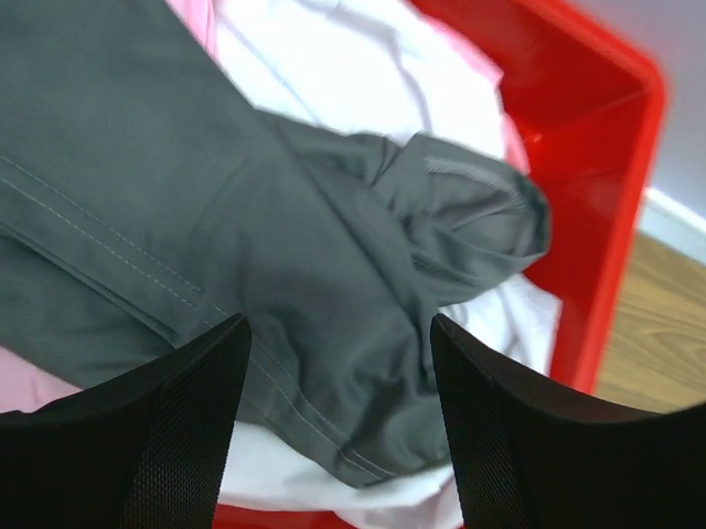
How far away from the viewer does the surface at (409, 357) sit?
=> Roughly 0.194 meters.
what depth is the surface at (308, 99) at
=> Roughly 0.204 meters.
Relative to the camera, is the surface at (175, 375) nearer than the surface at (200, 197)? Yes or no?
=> Yes.
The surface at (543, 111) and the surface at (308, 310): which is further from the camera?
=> The surface at (543, 111).
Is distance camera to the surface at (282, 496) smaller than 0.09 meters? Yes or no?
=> No.
